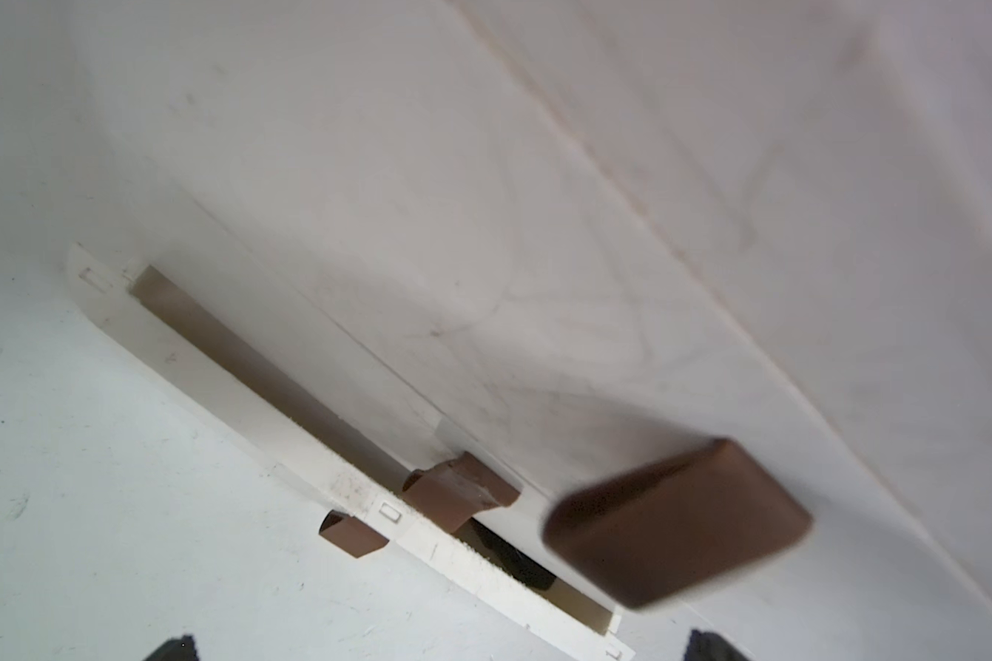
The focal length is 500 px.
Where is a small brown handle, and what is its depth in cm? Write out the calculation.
Pixel: (354, 538)
Edge pixels: (324, 519), (376, 550)
Apparent size = sqrt((376 - 324)^2 + (550 - 519)^2) = 61 px
Physical size ≈ 2.8 cm
Depth = focal length * physical size / apparent size = 500 * 2.8 / 61 = 23.0 cm
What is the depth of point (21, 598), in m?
0.198
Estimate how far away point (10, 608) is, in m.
0.197
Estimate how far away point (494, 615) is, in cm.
28.2
